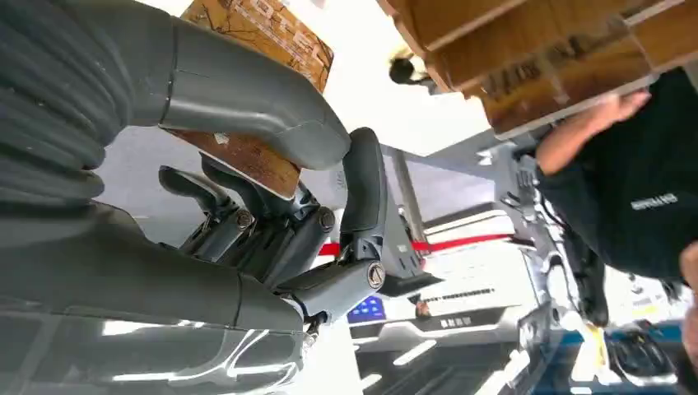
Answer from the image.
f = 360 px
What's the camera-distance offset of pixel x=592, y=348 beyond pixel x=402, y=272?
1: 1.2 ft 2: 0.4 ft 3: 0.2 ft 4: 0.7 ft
1
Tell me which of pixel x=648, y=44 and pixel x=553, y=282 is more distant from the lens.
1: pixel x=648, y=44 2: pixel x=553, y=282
2
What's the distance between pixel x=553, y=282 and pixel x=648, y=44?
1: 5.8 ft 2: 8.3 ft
1
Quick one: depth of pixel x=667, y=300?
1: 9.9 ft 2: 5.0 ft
2
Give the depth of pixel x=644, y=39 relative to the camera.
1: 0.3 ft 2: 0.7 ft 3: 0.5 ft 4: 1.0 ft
3
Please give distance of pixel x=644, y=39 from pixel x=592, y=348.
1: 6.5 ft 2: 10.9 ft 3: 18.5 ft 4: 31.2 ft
1
